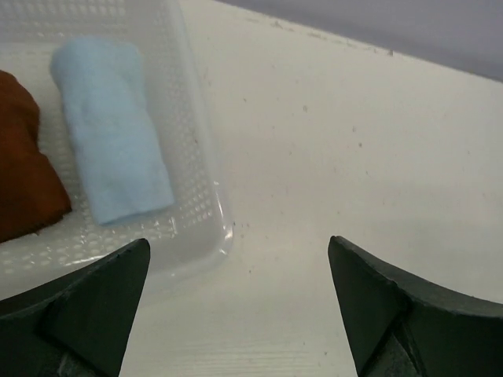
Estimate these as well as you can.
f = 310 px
<question>you're the gripper. is the light-blue towel at pixel x=97, y=72 less than 20 cm from your fingertips?</question>
<answer>No</answer>
<question>how much to nudge the hand left or right for the brown towel at pixel x=34, y=196
[cm]</question>
<answer>My estimate is 18.9 cm left.</answer>
<question>how far in front of the tool tip is the brown towel at pixel x=34, y=196, along the approach
[cm]</question>
<answer>The brown towel at pixel x=34, y=196 is 9.6 cm ahead.</answer>
